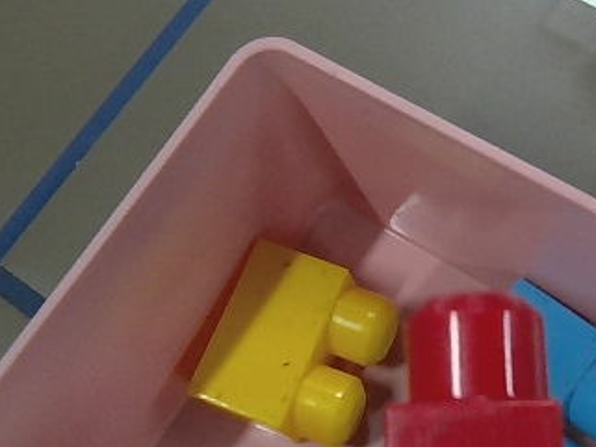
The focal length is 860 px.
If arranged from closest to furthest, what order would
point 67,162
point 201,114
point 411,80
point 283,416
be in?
point 201,114
point 283,416
point 411,80
point 67,162

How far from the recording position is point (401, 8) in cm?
39.0

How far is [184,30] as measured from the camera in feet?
1.36

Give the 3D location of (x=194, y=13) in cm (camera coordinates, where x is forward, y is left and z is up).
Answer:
(41.6, 4.7, 9.7)

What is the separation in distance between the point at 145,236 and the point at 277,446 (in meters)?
0.10

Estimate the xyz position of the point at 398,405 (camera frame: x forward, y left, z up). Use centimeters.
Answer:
(16.1, -1.9, -3.4)

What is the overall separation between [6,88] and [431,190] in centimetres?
23.2

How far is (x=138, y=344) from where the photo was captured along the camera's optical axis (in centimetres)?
29.7

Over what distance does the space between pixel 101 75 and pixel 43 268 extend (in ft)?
0.31

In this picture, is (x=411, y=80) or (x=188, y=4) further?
(x=188, y=4)

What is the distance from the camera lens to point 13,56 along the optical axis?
1.413 ft

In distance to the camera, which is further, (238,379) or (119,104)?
(119,104)

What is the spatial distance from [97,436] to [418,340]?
170mm

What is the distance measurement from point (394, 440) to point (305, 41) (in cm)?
26.7

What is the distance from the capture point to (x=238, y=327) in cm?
31.5

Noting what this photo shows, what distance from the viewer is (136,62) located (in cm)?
41.3

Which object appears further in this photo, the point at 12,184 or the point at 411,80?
the point at 12,184

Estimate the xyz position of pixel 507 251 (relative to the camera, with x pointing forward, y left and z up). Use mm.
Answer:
(289, -71, -9)

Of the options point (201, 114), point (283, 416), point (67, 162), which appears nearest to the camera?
point (201, 114)

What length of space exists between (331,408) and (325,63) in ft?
0.39

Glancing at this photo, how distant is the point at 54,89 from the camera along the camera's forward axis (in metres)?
0.42

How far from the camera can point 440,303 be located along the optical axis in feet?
0.55

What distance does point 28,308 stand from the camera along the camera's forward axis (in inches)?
14.92
